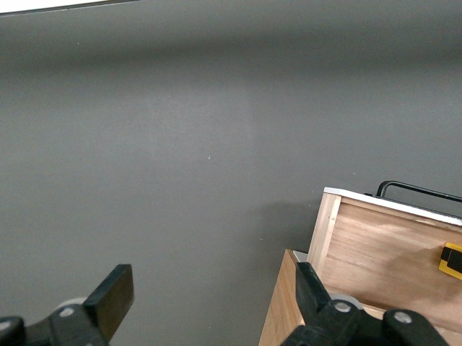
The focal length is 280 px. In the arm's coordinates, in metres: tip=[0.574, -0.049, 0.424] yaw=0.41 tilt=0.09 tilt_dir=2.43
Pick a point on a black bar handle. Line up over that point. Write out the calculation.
Black bar handle: at (390, 183)
Going straight down, the gripper lands at: (237, 204)
Gap right in the image ~ 0.249 m
Gap up in the image ~ 0.043 m
Image right, in the arm's axes = (cos(yaw), sin(yaw)) = (cos(0.41), sin(0.41)) = (0.917, 0.399)
Image up, in the arm's axes = (-sin(yaw), cos(yaw)) = (-0.399, 0.917)
Move = gap right * image right + gap up * image up = 0.249 * (0.917, 0.399) + 0.043 * (-0.399, 0.917) = (0.211, 0.139) m
Goal = tip + move = (0.574, -0.049) + (0.211, 0.139) = (0.785, 0.090) m
Distance to move = sqrt(0.211**2 + 0.139**2) = 0.253 m
Lined up already (within 0.02 m)? 0.253 >= 0.02, so no
